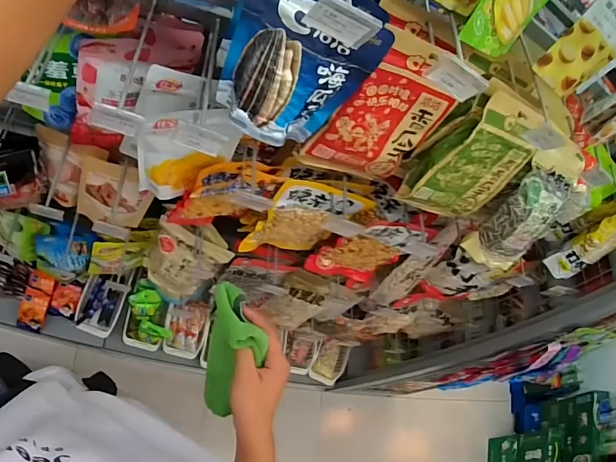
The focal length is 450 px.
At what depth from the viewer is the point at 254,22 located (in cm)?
41.8

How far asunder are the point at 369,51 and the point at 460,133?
18.7 cm

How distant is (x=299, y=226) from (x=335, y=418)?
1.274 m

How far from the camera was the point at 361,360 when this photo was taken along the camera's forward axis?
171.2cm

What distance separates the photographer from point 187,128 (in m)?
0.476

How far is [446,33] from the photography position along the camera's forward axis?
1.576ft

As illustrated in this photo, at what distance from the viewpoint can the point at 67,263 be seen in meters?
1.022

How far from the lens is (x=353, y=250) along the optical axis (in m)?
0.856

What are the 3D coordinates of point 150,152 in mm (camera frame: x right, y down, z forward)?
(-214, -109, 586)

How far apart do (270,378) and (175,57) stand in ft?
1.485

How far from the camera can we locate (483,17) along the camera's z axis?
1.371ft

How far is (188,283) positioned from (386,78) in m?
0.719

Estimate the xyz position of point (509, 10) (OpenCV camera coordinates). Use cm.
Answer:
(23.6, -22.8, 41.4)

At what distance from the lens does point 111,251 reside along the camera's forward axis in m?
1.022

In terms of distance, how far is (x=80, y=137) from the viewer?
64.9 centimetres

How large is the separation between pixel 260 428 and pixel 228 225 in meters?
0.458

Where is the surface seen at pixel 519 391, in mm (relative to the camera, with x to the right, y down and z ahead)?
(1223, 854, 2189)
